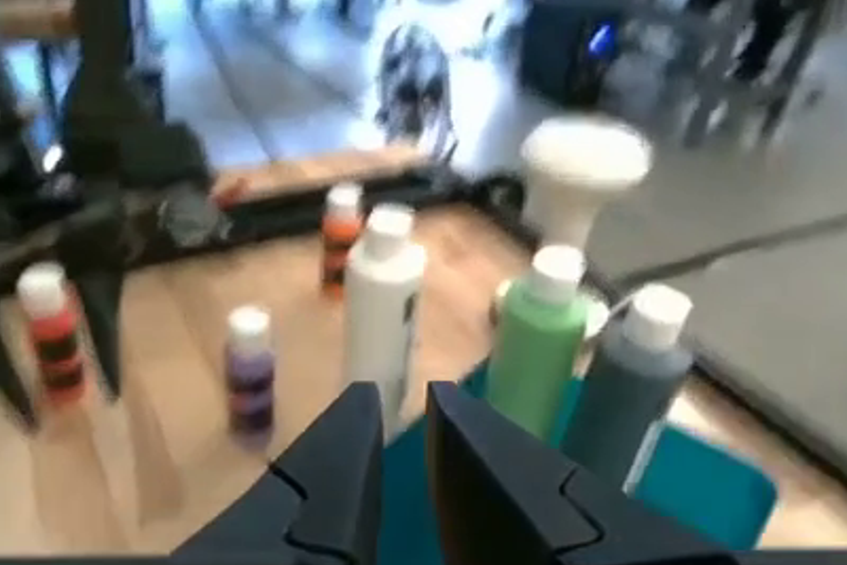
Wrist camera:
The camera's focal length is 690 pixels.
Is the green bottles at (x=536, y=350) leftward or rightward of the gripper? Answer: right
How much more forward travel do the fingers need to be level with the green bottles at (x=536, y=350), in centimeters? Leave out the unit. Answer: 26.2
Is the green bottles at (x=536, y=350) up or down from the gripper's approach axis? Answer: down
